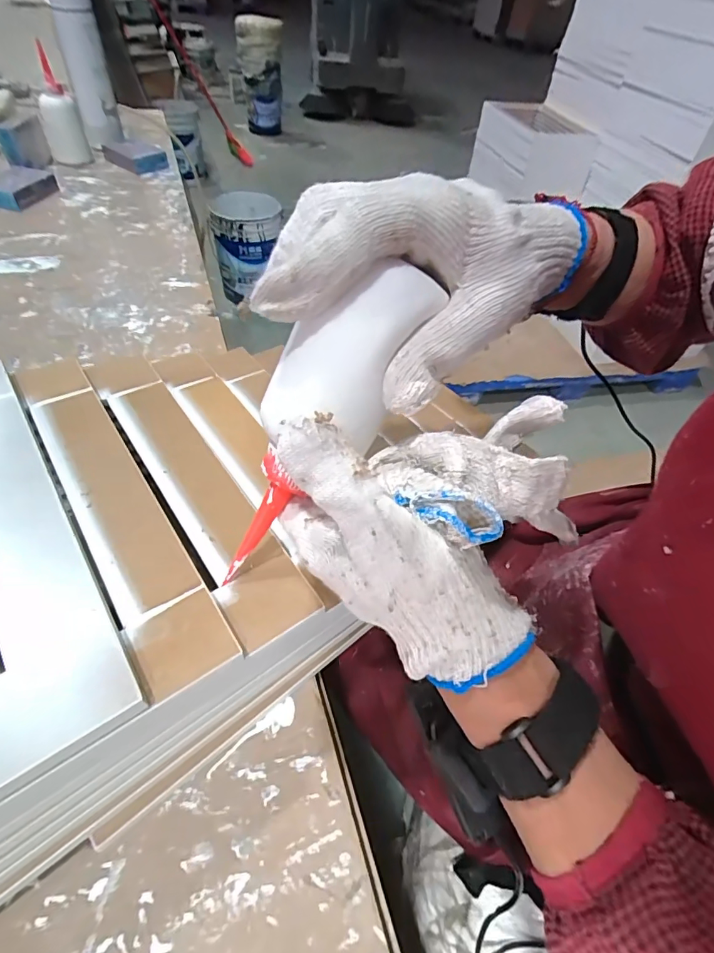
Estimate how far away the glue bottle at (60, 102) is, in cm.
79.8
